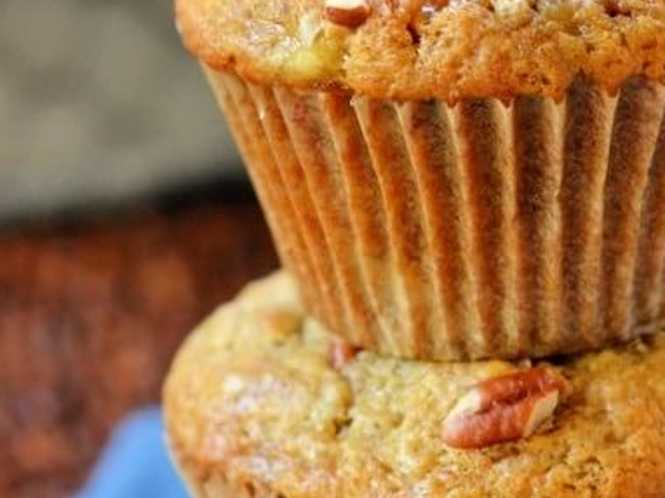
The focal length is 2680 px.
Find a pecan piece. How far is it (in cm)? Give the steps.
Position in the image: (503, 408)
Opposite edges: (443, 437), (564, 378)
Apparent span = √((564 − 443)² + (437 − 378)²) = 135 px
Physical span ≈ 1.4 cm
Distance = focal length × physical span / apparent span = 2680 × 1.4 / 135 = 27.8 cm
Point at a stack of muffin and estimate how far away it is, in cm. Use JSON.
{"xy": [512, 422], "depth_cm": 28.2}
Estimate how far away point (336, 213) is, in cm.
28.3
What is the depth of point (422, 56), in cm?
26.6
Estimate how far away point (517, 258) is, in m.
0.280
